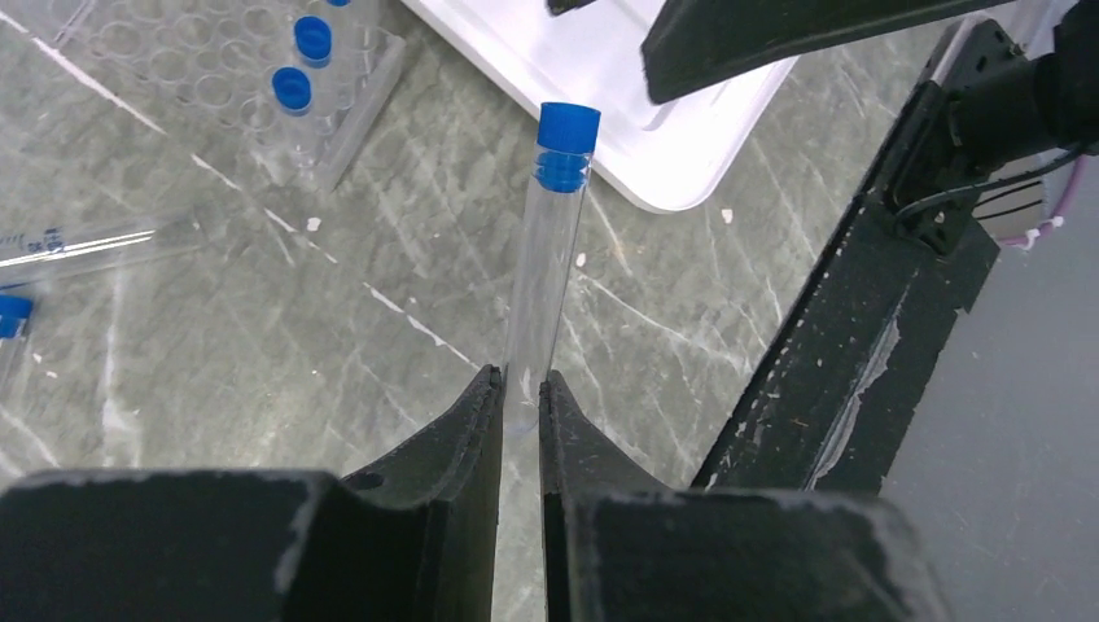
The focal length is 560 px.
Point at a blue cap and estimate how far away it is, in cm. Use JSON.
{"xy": [292, 87], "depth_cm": 19.7}
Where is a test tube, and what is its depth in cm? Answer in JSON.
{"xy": [74, 249], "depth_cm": 24.2}
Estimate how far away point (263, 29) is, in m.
0.274
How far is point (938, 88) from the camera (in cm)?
41.6
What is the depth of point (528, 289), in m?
0.139
